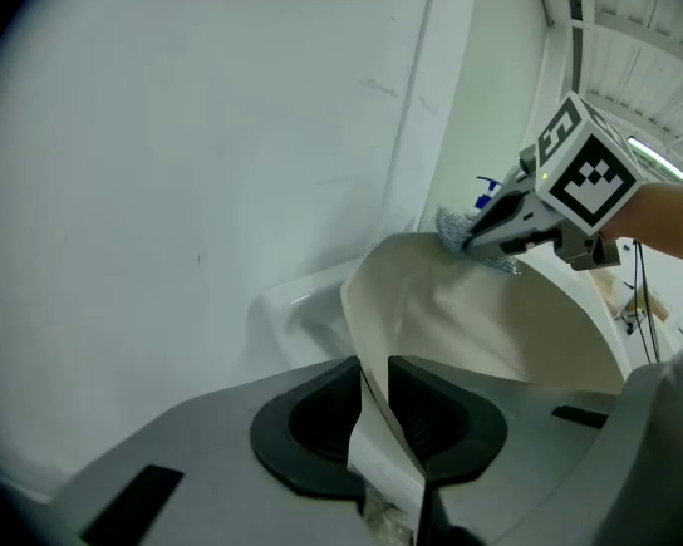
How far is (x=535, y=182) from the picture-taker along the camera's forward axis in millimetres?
109

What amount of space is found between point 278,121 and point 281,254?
0.375 feet

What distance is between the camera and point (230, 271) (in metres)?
0.16

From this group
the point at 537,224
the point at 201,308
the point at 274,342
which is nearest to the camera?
the point at 537,224

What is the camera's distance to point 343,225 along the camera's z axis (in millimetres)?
206

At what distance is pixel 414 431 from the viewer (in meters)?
0.08

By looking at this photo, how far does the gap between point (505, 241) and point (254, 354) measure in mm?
312

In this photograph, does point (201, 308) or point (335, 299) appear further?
point (335, 299)

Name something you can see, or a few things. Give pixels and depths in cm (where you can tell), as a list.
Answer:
- pan (502, 320)
- scrubber (473, 237): 19.2 cm

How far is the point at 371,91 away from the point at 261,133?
0.11m

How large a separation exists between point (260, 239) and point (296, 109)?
0.11 metres

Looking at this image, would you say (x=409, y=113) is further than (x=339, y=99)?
Yes

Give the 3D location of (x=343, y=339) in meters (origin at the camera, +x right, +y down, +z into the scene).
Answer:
(0.001, 0.076, 0.211)

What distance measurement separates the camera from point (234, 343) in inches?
7.78

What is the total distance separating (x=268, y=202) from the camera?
14.9cm

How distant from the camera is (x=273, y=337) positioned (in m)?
0.23

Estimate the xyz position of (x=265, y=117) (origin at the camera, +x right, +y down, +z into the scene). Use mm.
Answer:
(-58, -111, 111)

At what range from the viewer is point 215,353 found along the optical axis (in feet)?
0.62
